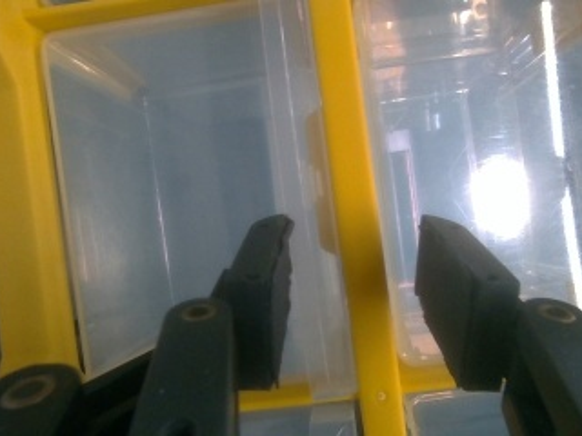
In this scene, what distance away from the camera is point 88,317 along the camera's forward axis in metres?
0.127

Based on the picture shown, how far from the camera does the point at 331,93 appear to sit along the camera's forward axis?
10.9cm

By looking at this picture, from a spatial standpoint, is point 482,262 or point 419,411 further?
point 419,411

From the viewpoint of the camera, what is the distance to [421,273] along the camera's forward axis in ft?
0.329

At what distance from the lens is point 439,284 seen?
0.264ft

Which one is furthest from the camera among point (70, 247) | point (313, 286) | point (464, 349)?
point (70, 247)

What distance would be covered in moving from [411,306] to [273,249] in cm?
5.7

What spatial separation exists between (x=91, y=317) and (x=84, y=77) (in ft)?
0.247

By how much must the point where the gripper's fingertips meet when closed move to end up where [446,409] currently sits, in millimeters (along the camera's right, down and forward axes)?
(29, 50, 2)

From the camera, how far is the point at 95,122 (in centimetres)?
13.0

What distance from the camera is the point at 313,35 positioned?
0.361 ft

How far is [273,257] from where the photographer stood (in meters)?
0.079

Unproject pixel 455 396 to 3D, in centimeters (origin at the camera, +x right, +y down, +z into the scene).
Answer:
(4.8, 5.3, 11.2)

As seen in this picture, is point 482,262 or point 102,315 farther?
point 102,315

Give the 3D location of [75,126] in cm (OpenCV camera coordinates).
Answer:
(-6.7, -2.9, 12.8)

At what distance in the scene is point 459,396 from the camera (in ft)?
0.364

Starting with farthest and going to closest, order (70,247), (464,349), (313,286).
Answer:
(70,247) → (313,286) → (464,349)

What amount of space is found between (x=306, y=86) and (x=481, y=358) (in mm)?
81

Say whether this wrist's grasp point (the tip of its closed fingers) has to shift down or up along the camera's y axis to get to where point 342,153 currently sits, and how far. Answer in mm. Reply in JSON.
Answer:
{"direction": "up", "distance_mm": 24}

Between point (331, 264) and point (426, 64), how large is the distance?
71mm

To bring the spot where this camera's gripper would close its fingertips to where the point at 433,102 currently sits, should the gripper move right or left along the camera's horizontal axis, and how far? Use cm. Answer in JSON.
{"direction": "right", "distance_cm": 2.9}

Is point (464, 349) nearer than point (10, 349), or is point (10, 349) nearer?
point (464, 349)

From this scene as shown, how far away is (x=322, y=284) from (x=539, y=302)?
54mm

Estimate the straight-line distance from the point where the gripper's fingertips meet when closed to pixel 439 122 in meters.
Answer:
0.050

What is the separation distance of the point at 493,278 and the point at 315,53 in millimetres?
77

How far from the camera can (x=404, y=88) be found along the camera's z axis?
12.4 cm

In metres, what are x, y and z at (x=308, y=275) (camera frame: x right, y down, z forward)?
(0.005, 0.015, 0.104)
